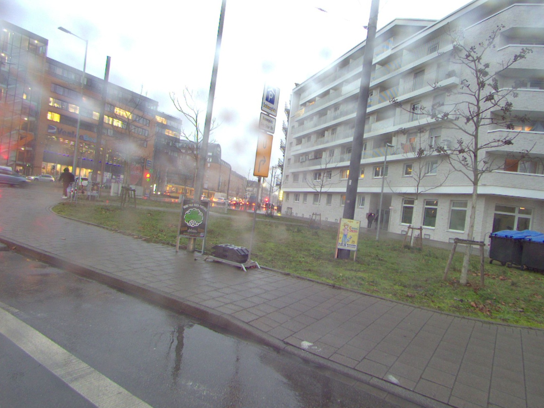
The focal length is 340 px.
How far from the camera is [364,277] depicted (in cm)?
783

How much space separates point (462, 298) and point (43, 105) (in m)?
94.9

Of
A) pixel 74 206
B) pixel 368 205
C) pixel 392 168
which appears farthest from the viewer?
pixel 368 205

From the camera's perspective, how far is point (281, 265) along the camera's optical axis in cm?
820

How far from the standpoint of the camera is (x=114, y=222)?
1269cm

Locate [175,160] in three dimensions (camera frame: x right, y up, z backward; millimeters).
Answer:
(-11889, 5153, -42482)

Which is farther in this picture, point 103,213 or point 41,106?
point 41,106

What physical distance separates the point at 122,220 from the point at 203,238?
247 inches

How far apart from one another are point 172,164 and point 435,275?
39403mm

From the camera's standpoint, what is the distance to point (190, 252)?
8366mm

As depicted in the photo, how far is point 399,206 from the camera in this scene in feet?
104

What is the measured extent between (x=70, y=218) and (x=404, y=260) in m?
11.5

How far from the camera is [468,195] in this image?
24763 mm

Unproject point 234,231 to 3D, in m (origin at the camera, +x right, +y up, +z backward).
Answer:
(-1.63, -1.15, -14.71)

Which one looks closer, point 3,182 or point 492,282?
point 492,282

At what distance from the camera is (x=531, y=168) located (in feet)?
75.7

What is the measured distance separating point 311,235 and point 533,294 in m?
10.2

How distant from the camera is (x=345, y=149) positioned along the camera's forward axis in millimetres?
42094

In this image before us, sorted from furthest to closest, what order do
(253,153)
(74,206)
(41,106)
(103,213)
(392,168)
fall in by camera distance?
(41,106)
(392,168)
(74,206)
(103,213)
(253,153)

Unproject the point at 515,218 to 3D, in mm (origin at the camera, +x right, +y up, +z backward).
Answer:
(17630, -1018, -23162)

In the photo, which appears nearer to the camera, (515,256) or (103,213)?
(515,256)

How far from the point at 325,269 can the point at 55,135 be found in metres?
92.3

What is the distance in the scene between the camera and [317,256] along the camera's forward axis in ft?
33.5
